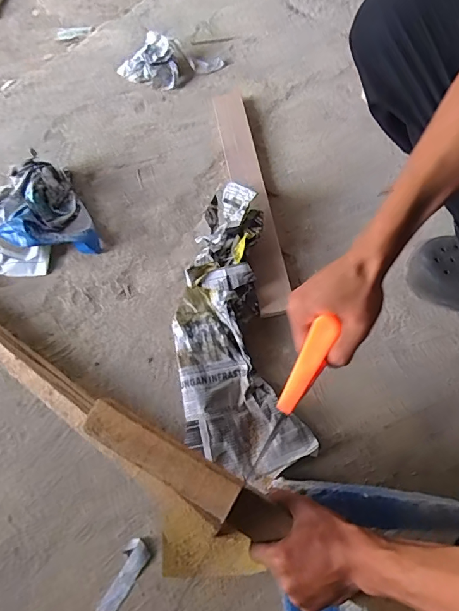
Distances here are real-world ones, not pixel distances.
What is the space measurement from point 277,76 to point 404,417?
0.720 metres

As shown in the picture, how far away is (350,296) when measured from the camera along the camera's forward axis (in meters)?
0.334

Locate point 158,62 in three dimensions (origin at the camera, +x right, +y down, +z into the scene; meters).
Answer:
(-0.137, -0.490, 0.827)

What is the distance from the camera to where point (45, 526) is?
23.55 inches

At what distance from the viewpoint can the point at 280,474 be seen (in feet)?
1.845

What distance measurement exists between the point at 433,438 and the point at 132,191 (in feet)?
2.135

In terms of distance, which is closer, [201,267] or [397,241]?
[397,241]

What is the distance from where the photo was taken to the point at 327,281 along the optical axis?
351 millimetres

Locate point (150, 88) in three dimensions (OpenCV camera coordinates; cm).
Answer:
(-15.7, -45.0, 85.3)

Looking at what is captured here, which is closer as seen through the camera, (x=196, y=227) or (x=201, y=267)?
(x=201, y=267)

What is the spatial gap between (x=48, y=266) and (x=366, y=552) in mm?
635

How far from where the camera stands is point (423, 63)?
0.414 m

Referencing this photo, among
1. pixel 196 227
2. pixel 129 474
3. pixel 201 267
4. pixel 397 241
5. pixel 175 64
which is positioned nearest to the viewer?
pixel 397 241

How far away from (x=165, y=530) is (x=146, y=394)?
7.28 inches

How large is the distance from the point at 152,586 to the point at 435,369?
487mm

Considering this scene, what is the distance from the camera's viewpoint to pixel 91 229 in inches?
28.67

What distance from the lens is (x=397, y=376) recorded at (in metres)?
0.599

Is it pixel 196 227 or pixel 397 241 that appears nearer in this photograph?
pixel 397 241

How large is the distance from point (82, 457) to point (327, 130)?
708 millimetres

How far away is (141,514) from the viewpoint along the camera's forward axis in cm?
58.6

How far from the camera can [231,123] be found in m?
0.808

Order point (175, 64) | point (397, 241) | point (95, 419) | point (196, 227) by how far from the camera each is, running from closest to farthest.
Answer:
1. point (397, 241)
2. point (95, 419)
3. point (196, 227)
4. point (175, 64)

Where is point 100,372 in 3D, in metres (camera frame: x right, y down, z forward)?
(-0.192, 0.102, 0.664)
